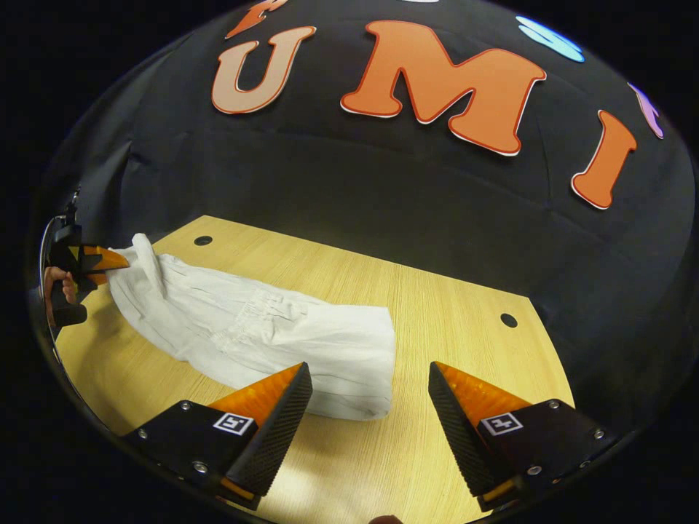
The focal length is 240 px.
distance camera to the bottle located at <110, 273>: No bottle in view
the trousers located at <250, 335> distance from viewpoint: 318 millimeters
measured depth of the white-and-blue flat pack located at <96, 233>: Not in view
